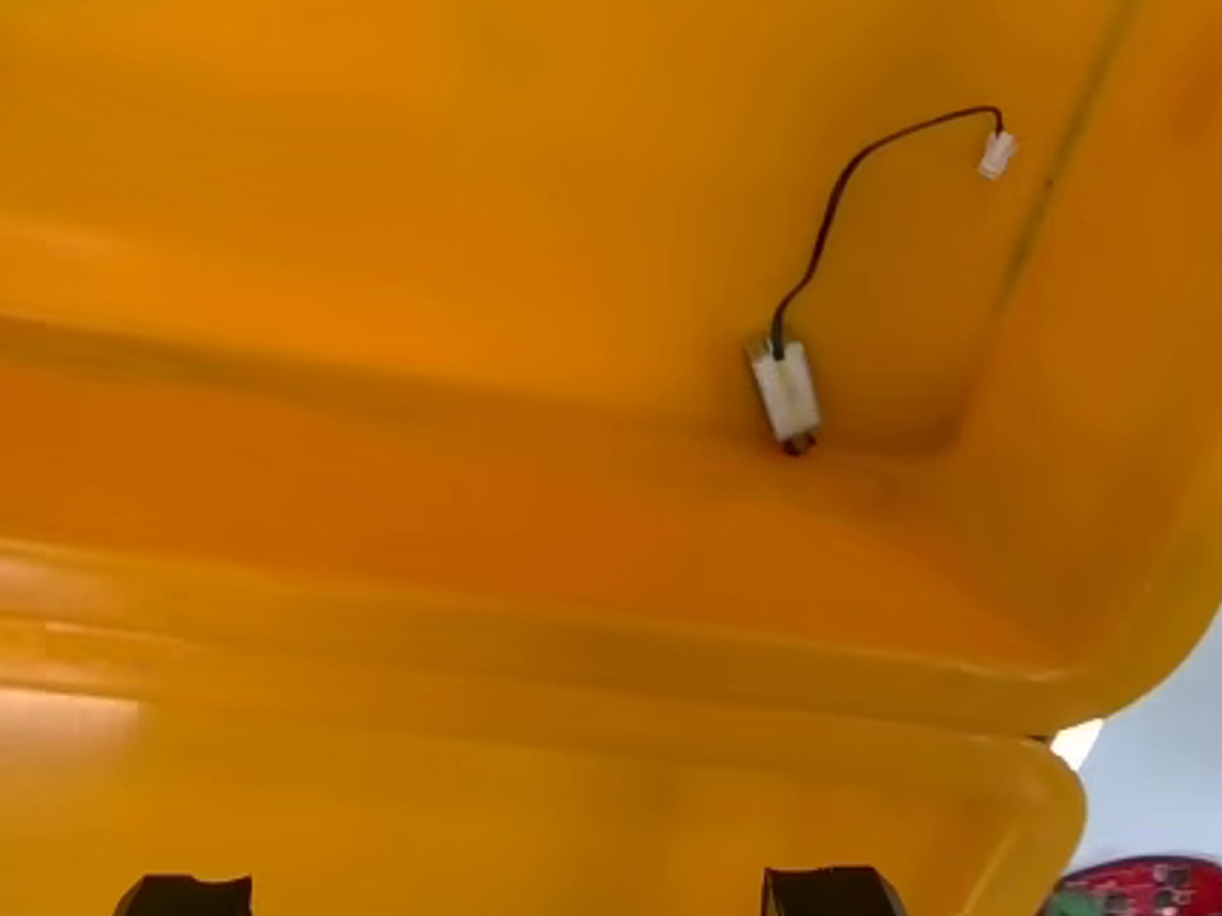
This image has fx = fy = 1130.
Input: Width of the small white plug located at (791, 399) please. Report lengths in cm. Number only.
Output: 1.1
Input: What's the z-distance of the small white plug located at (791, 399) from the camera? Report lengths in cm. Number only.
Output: 23.3
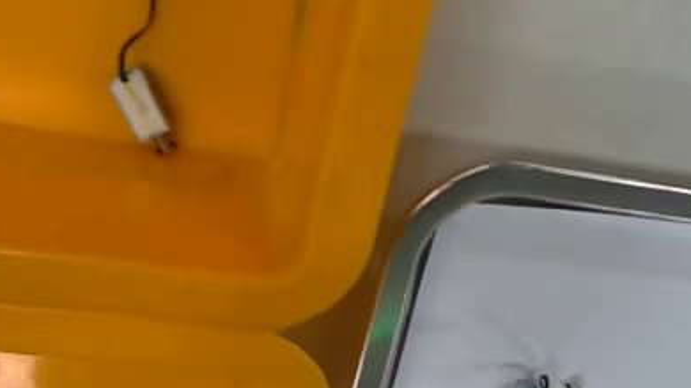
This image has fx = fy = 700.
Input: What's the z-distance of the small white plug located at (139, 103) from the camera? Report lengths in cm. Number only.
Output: 21.0
